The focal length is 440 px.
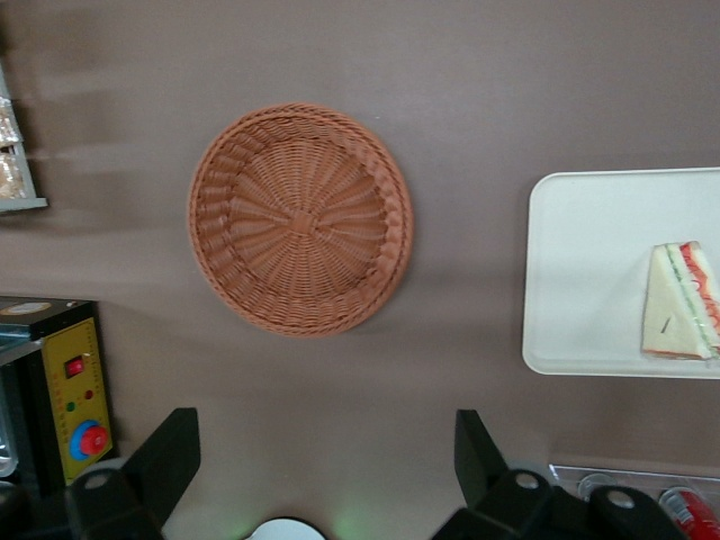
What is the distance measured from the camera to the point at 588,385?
0.591m

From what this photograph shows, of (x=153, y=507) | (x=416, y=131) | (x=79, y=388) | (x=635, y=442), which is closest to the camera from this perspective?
(x=153, y=507)

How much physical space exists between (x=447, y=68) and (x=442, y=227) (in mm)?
195

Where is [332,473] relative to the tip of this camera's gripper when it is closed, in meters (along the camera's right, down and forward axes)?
(-0.036, 0.259, 0.522)

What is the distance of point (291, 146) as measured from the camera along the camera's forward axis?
22.29 inches

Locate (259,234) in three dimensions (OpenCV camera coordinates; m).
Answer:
(-0.143, -0.057, 0.601)

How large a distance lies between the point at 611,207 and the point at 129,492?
22.84 inches

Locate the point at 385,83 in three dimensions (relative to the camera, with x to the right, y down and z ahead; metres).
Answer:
(0.028, -0.240, 0.544)

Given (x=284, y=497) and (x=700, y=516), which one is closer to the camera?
(x=700, y=516)

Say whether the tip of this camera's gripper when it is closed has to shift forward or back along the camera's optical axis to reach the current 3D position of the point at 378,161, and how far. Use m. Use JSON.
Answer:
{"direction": "forward", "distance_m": 0.351}

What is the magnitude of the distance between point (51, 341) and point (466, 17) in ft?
2.238

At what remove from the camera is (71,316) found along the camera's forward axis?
62.9cm

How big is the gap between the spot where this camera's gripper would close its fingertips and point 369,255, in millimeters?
425

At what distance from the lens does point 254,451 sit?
0.700 meters

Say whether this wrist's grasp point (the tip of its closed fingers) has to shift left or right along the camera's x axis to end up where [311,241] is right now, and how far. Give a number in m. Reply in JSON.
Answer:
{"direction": "left", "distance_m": 0.058}

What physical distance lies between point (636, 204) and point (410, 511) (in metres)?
0.546

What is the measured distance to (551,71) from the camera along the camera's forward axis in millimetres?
513

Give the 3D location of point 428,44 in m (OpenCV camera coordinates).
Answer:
(0.079, -0.281, 0.527)

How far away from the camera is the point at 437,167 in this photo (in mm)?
557

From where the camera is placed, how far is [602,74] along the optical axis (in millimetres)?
506

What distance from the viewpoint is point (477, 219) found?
565mm

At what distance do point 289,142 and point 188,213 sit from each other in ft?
0.526

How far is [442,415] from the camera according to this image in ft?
2.082

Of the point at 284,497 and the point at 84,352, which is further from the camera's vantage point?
the point at 284,497

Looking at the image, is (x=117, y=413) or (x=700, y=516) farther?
(x=117, y=413)

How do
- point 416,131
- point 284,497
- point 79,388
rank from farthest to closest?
point 284,497
point 79,388
point 416,131

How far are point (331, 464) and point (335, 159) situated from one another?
0.462 meters
